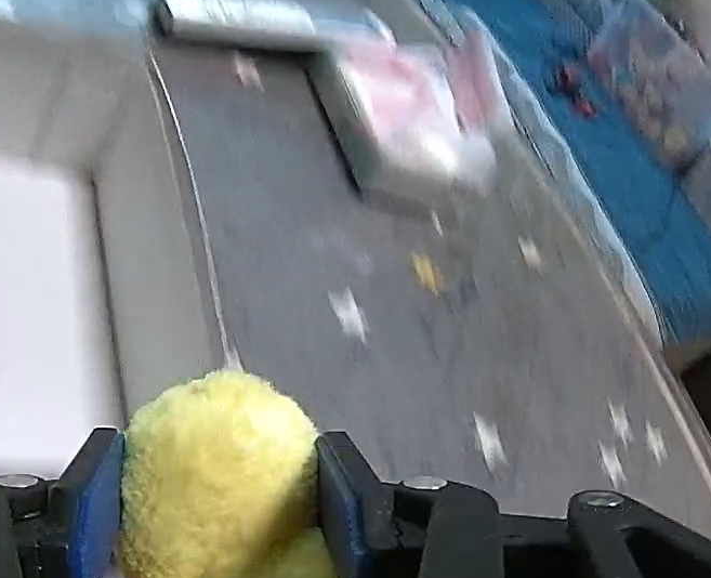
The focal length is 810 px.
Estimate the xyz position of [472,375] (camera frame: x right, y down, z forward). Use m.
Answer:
(0.063, 0.046, 0.428)

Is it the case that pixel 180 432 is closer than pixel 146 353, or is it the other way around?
pixel 180 432

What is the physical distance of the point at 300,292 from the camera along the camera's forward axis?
39.1 cm

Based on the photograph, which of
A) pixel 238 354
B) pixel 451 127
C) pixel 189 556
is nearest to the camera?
pixel 189 556

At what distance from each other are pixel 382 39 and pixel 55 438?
35.0cm

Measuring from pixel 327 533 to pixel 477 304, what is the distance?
354 mm

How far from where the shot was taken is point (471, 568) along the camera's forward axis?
0.280 ft

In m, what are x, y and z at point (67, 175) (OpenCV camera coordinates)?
(-0.129, -0.051, 0.344)

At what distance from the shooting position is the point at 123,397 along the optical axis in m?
0.292

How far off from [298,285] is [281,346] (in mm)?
42

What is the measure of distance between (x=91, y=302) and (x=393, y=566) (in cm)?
23.8

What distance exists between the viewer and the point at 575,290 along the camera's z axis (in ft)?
1.805

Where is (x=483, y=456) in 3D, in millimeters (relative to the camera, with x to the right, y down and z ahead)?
(65, 83, 393)

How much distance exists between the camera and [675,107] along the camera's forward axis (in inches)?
69.19

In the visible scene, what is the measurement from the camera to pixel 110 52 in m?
0.305

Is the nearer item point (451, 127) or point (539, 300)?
point (451, 127)

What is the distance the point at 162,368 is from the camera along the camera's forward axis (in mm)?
263

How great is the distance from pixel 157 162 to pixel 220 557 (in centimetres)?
19.6

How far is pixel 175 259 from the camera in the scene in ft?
0.884

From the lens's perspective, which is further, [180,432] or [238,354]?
[238,354]

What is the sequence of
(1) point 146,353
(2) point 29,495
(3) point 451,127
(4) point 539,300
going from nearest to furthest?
(2) point 29,495 → (1) point 146,353 → (3) point 451,127 → (4) point 539,300

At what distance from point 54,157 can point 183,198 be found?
96 mm

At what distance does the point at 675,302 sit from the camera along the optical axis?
1425 millimetres
